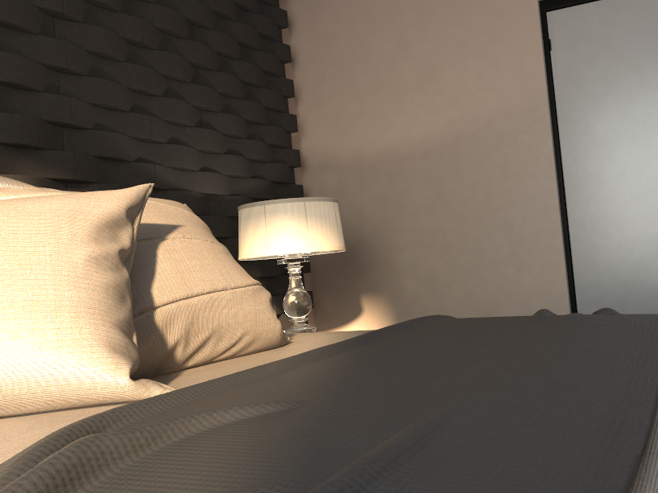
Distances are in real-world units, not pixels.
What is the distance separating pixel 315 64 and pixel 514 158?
1.33 metres

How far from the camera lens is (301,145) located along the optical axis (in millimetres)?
4218

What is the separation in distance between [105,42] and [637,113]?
7.96 feet

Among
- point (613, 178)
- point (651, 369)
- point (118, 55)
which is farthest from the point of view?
point (613, 178)

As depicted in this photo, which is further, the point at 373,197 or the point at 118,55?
the point at 373,197

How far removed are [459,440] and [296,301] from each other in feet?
7.93

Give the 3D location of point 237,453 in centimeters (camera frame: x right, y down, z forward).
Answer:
(-9, 20, 69)

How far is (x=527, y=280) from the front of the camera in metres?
3.58

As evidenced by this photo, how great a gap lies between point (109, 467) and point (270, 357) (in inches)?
33.5

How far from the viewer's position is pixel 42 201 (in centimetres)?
125

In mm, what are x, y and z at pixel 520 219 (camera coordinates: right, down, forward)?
(992, -142, 3590)

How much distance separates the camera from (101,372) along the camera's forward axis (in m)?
1.08

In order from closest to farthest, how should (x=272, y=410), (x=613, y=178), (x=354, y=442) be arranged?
(x=354, y=442) < (x=272, y=410) < (x=613, y=178)

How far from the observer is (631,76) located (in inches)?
132

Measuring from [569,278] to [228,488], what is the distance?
10.4 feet

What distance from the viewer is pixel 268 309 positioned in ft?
5.36

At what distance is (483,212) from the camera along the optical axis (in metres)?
3.69

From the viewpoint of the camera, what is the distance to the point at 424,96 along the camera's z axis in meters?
3.84

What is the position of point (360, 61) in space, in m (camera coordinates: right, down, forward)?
(0.18, -1.05, 4.02)

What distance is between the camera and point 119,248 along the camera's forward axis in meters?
1.26

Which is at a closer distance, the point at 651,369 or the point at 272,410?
the point at 272,410

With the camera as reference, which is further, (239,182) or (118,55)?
(239,182)

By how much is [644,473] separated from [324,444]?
293mm
